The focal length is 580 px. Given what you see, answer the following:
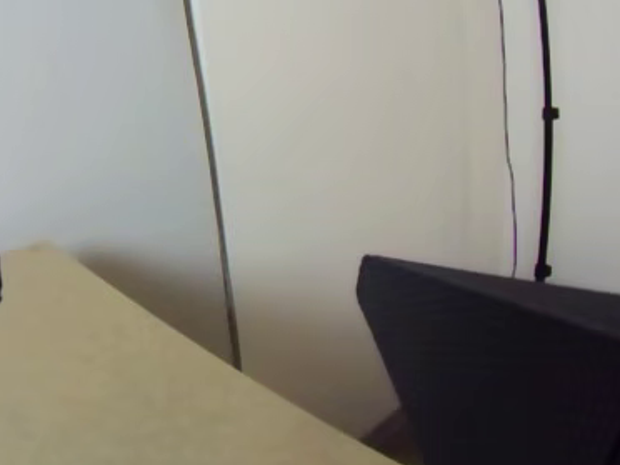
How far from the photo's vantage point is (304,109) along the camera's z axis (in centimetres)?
85.9

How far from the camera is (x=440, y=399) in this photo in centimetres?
8.7

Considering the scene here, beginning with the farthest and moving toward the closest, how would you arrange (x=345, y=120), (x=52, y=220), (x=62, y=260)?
1. (x=345, y=120)
2. (x=52, y=220)
3. (x=62, y=260)

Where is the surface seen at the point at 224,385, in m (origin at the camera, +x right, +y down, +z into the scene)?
(-0.047, 0.092, 0.331)

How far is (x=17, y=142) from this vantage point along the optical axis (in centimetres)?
56.0

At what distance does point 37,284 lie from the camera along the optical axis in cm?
45.9

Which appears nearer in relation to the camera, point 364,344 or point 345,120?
point 345,120

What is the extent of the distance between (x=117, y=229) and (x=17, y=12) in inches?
11.38

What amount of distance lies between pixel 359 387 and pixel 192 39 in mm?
782

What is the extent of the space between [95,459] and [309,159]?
0.673 meters

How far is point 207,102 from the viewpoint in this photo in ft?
2.398

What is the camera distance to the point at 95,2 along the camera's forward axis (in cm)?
58.7

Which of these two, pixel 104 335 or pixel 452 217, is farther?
pixel 452 217

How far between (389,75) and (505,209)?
56.4 centimetres

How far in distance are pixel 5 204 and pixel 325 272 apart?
1.836 feet

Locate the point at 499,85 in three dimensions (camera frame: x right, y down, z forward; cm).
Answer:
(47.1, -33.1, 131.2)

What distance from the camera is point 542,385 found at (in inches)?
2.58

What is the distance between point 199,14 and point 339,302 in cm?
56.8

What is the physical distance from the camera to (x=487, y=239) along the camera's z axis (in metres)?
1.416

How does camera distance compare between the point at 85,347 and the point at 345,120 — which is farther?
the point at 345,120

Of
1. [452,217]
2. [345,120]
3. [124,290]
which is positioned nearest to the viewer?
[124,290]

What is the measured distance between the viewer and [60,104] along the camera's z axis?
0.587 metres

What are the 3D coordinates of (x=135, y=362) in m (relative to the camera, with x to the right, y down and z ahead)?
(-0.108, 0.087, 0.354)
